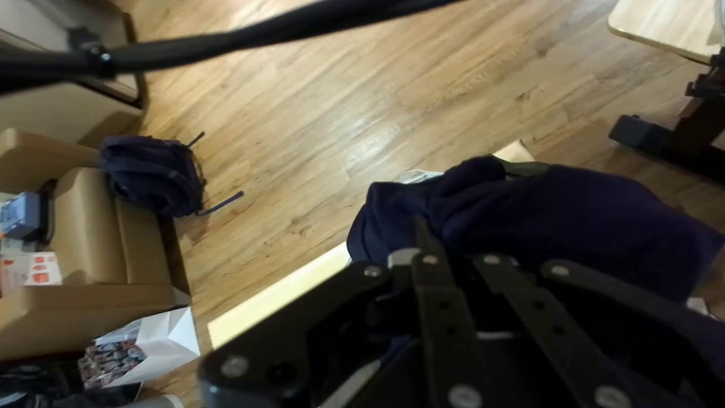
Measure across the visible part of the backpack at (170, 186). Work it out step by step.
True span ≈ 36.8 cm
Edges: (169, 140), (172, 216)
Span in the image = √((172 − 169)² + (216 − 140)²) = 76 px
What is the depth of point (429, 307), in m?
0.10
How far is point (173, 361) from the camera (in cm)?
183.2
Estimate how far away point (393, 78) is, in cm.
169.1
